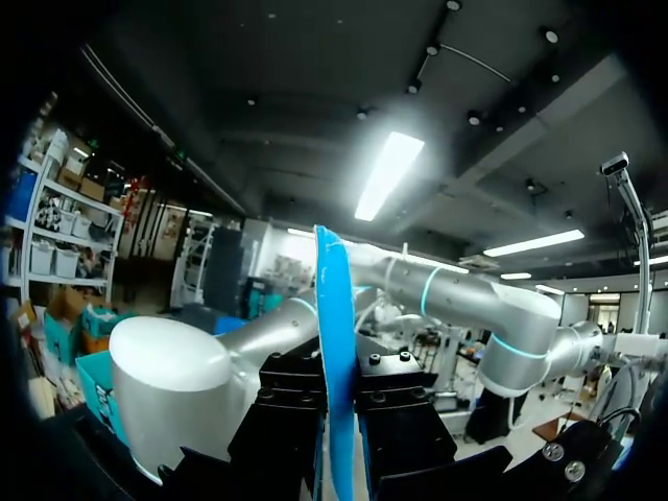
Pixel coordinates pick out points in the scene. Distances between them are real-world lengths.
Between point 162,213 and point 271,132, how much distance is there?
2.897 metres

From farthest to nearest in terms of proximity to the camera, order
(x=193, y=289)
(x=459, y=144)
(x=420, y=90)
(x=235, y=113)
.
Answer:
(x=193, y=289) > (x=235, y=113) > (x=459, y=144) > (x=420, y=90)

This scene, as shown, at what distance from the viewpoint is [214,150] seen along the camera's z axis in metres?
2.622

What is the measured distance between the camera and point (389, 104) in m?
1.614

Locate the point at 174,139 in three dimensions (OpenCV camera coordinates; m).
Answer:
(-2.141, -1.516, 1.943)

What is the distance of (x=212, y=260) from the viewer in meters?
1.679

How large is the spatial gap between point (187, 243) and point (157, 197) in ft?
3.861

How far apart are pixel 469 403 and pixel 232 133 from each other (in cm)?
415.7

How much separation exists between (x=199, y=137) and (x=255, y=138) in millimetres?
809

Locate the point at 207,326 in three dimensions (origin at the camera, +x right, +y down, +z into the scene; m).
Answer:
(-0.941, 0.493, 1.300)

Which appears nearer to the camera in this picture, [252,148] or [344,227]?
[252,148]

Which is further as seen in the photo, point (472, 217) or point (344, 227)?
point (344, 227)

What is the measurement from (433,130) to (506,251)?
245.0cm

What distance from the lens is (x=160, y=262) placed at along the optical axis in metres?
3.248

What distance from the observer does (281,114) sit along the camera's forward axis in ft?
6.584

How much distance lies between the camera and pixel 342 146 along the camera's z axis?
2367 mm

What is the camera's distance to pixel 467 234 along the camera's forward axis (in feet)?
11.750

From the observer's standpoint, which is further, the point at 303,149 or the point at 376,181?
the point at 303,149

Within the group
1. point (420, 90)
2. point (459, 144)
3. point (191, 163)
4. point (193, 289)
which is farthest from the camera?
point (193, 289)

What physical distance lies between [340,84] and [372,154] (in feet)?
3.357

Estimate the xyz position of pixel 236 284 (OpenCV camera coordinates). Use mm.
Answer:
(-864, 232, 1684)

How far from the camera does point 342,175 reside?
2.979 metres

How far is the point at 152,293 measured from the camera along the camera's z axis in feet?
10.023
